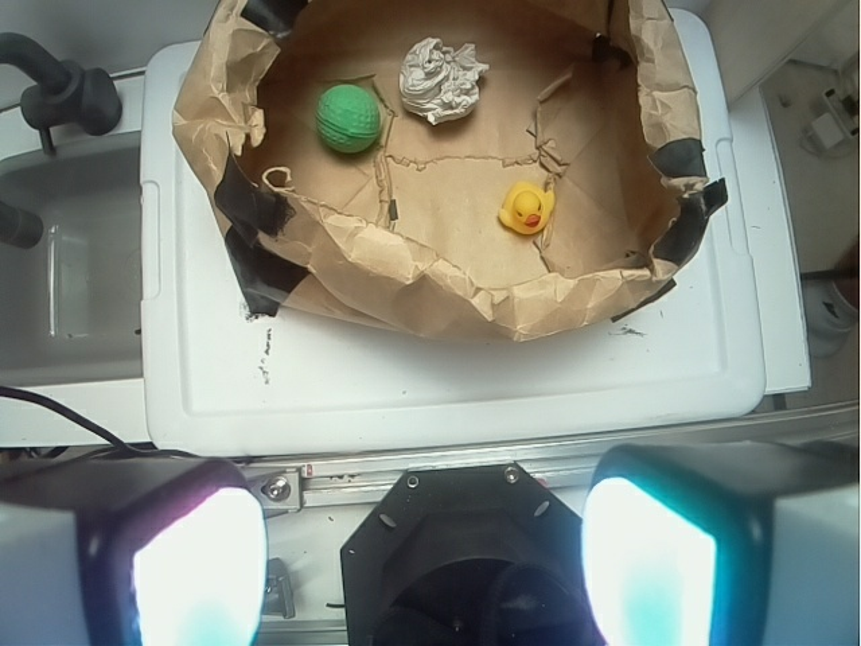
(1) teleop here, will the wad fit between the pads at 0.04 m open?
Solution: No.
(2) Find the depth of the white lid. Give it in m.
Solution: ~0.286 m.
